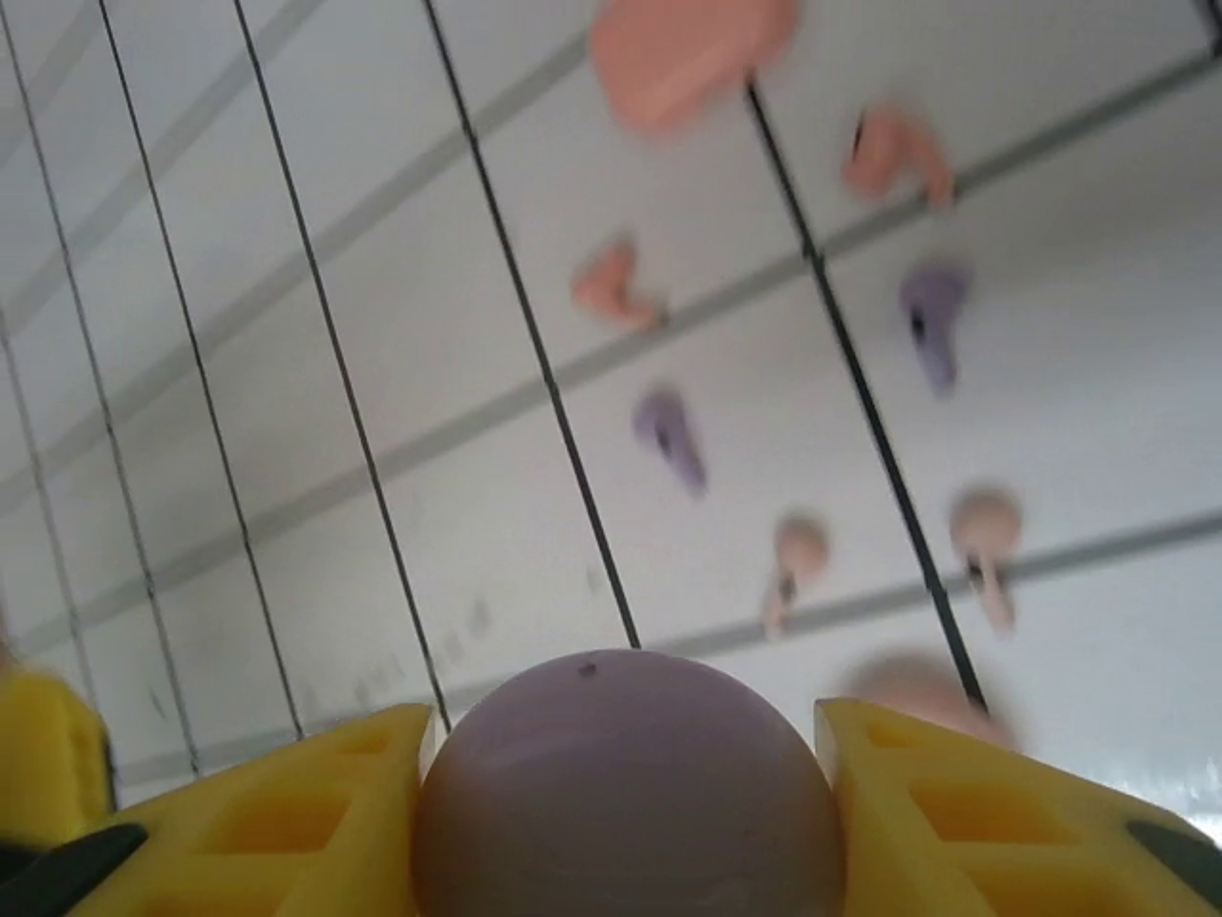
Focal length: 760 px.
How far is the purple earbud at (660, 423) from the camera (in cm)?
24.5
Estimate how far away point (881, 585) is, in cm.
21.4
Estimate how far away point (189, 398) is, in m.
0.387
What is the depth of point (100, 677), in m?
0.459
